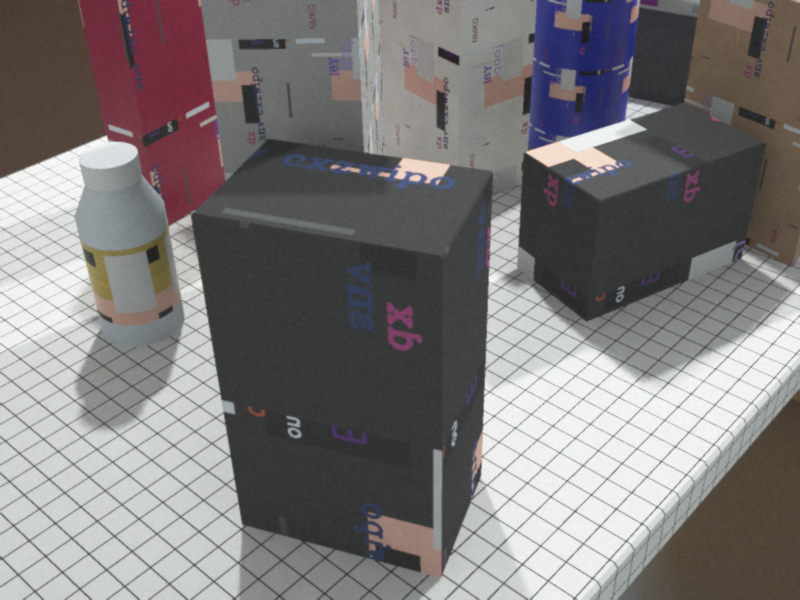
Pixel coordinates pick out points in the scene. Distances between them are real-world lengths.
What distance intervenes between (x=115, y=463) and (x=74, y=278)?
174 millimetres

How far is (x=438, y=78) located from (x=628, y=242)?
0.172 metres

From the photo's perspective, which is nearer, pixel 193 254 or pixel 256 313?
pixel 256 313

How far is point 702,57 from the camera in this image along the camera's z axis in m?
0.603

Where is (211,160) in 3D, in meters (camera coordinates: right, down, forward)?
(-0.129, -0.095, 0.677)

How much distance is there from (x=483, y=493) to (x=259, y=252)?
17.6 cm

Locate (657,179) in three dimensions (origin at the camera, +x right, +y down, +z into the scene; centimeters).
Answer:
(14.0, -6.5, 53.7)

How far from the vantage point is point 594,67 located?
673mm

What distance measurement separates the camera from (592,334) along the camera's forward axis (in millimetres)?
558

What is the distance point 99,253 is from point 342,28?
0.679 feet

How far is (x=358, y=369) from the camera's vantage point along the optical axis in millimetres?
369

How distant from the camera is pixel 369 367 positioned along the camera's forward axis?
36.6cm

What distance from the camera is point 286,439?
0.405 m

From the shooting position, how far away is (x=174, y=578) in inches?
16.73

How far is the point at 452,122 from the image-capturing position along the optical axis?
638 millimetres

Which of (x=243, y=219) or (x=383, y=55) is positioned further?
(x=383, y=55)

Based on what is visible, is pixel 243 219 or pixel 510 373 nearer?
pixel 243 219
